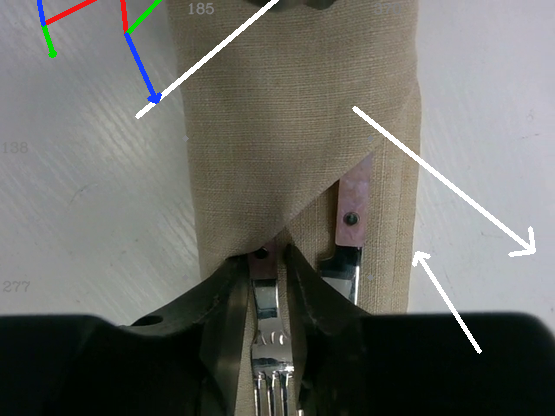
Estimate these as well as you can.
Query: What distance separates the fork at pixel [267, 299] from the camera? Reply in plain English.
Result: 148 millimeters, roughly.
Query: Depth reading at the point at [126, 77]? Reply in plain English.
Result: Maybe 131 millimeters.
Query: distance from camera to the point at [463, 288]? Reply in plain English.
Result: 175 millimeters or so.
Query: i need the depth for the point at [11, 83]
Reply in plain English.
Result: Estimated at 128 millimeters.
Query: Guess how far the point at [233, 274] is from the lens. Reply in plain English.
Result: Roughly 112 millimeters from the viewpoint.
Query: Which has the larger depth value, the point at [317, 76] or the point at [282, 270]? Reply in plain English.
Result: My answer is the point at [282, 270].
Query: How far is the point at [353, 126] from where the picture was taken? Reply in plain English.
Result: I'd estimate 126 millimeters.
